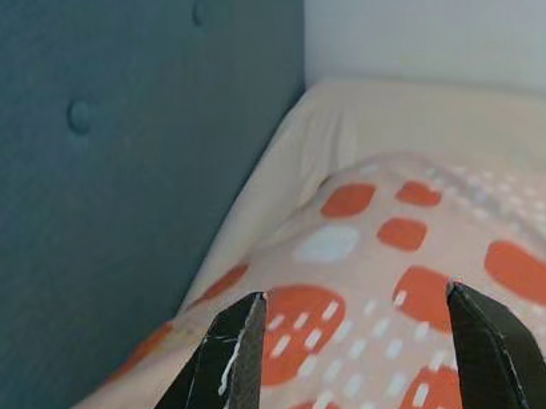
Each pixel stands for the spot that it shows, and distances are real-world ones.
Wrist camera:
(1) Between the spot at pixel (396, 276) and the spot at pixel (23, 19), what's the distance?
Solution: around 281 mm
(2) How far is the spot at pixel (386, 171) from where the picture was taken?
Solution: around 532 mm
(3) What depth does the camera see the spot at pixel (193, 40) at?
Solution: around 522 mm
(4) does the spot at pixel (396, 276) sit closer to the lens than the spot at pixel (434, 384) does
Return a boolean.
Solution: false
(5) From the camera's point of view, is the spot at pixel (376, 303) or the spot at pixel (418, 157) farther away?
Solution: the spot at pixel (418, 157)
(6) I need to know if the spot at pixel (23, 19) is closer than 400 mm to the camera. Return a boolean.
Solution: true
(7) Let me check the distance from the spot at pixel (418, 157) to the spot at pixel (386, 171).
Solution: around 50 mm
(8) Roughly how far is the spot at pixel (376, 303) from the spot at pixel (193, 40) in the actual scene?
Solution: around 311 mm
